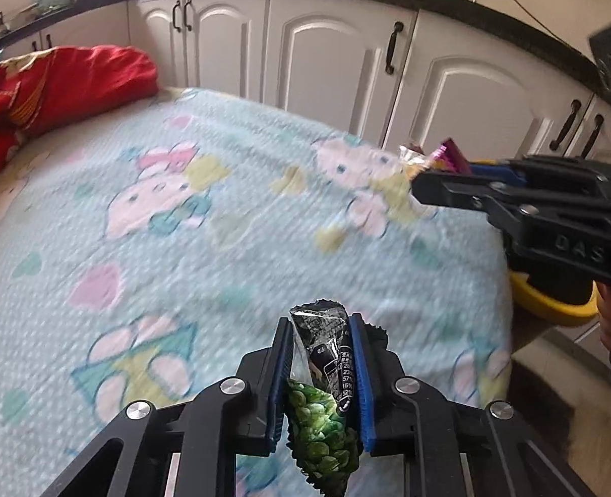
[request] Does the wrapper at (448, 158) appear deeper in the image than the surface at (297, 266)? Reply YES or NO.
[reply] NO
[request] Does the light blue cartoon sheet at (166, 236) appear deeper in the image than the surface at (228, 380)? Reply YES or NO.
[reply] YES
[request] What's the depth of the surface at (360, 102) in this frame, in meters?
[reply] I'd estimate 0.680 meters.
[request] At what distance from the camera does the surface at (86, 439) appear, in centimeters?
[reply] Depth: 9.4 centimeters.
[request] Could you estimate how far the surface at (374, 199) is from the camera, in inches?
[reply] Close to 8.7 inches.
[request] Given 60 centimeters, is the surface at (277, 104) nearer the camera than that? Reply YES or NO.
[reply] NO
